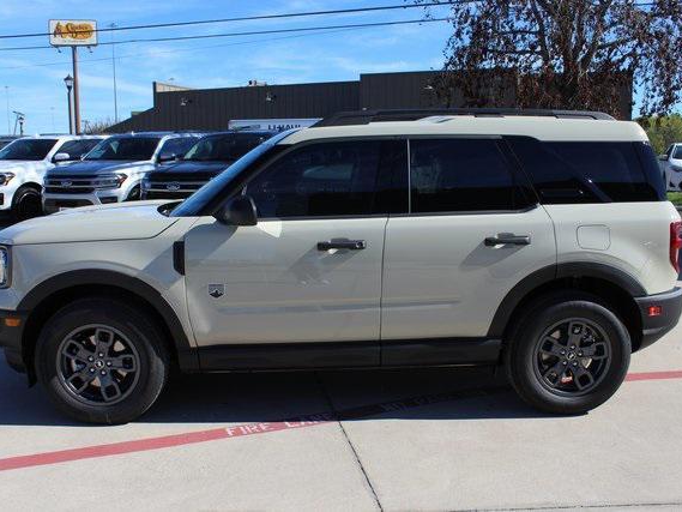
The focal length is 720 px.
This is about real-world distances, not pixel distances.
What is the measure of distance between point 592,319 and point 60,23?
136 feet

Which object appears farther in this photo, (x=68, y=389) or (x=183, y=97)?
(x=183, y=97)

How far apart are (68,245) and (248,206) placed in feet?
3.73

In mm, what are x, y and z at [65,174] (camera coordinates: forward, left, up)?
(13432, 5212, 1542)

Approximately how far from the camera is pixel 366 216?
4466 mm

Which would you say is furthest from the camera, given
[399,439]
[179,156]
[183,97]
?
[183,97]

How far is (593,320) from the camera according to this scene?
15.1ft

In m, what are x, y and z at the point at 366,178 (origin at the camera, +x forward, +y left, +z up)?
(4.53, -0.16, 0.49)

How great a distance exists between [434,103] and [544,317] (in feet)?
76.3

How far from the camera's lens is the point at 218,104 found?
38912mm

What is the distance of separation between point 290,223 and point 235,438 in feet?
4.44

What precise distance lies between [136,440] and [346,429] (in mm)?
1288

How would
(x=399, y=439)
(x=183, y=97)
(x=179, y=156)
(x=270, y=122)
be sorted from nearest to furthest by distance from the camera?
(x=399, y=439) < (x=179, y=156) < (x=270, y=122) < (x=183, y=97)

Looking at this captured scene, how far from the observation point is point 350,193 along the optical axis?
451 centimetres

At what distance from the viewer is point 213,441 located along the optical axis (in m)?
4.31

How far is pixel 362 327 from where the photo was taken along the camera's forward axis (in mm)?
4469

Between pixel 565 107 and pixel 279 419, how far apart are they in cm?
1242

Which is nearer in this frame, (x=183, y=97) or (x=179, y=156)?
(x=179, y=156)

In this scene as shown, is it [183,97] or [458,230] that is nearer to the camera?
[458,230]

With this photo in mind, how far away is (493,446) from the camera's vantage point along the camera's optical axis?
4.25 metres

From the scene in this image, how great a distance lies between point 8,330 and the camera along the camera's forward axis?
4381mm

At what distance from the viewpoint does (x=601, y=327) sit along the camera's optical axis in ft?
15.2

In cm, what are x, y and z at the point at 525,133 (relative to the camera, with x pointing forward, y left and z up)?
(468, -120, 79)
